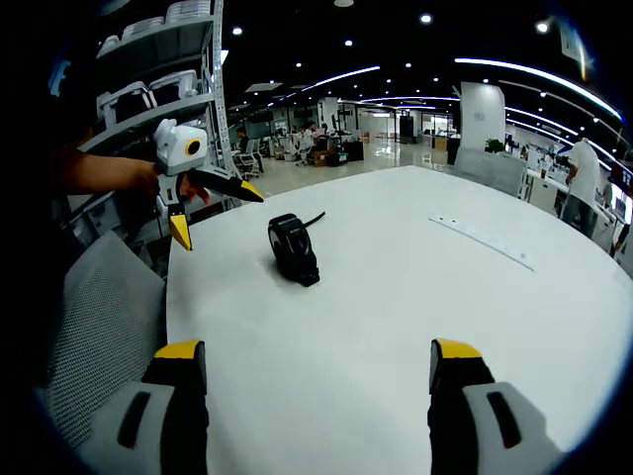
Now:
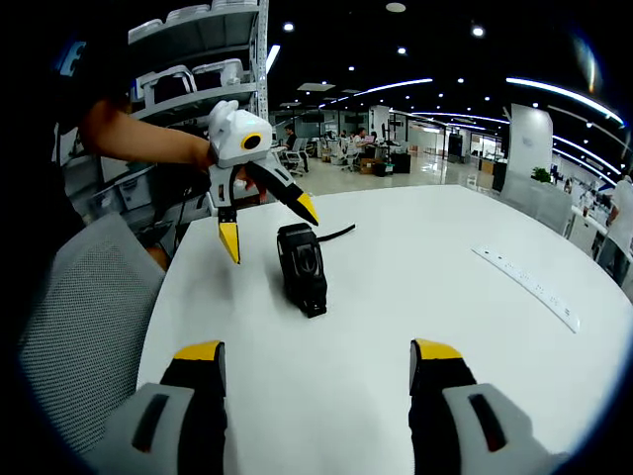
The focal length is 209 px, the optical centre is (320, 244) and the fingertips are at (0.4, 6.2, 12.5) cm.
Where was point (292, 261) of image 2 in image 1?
[287, 243]
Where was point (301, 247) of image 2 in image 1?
[293, 231]
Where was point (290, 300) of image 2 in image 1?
[286, 277]
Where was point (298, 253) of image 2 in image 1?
[291, 236]
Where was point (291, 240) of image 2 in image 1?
[284, 227]
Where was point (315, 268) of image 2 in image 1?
[305, 247]
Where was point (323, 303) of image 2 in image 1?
[316, 273]
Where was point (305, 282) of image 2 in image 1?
[299, 259]
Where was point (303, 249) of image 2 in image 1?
[295, 232]
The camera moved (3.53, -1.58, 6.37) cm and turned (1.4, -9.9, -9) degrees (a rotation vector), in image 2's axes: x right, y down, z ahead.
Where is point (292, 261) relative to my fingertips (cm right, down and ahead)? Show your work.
In image 1: (287, 243)
Lens distortion: small
Without the rotation = (287, 243) rotated by (-1.4, 9.9, 9) degrees = (323, 246)
Parallax in x = 323 − 292 = 31 px
Pixels from centre = 323 − 320 = 3 px
Depth = (focal length × move right − pixels from centre × move ahead) / parallax = (209 × 3.53 − 3 × 6.37) / 31 = (737.77 − 19.11) / 31 = 718.66 / 31 = 23.2 cm
Right of the camera = (x − centre x) × depth / focal length = (292 − 320) × 23.2 / 209 = -3.1 cm
Down from the camera = (y − centre y) × depth / focal length = (261 − 244) × 23.2 / 209 = 1.9 cm
From the fingertips = (right, down, depth) − fingertips = (-3.1, 1.9, 23.2) − (0.4, 6.2, 12.5) = (-3.5, -4.3, 10.7) cm
Is that point where the fingertips would close? no
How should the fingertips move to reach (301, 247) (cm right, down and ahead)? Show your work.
In image 1: (293, 231)
Lens distortion: small
Without the rotation = (293, 231) rotated by (-1.4, 9.9, 9) degrees = (331, 235)
Parallax in x = 331 − 301 = 30 px
Pixels from centre = 331 − 320 = 11 px
Depth = (focal length × move right − pixels from centre × move ahead) / parallax = (209 × 3.53 − 11 × 6.37) / 30 = (737.77 − 70.07) / 30 = 667.7 / 30 = 22.3 cm
Right of the camera = (x − centre x) × depth / focal length = (301 − 320) × 22.3 / 209 = -2.0 cm
Down from the camera = (y − centre y) × depth / focal length = (247 − 244) × 22.3 / 209 = 0.3 cm
From the fingertips = (right, down, depth) − fingertips = (-2.0, 0.3, 22.3) − (0.4, 6.2, 12.5) = (-2.4, -5.9, 9.8) cm
Is that point where the fingertips would close? no
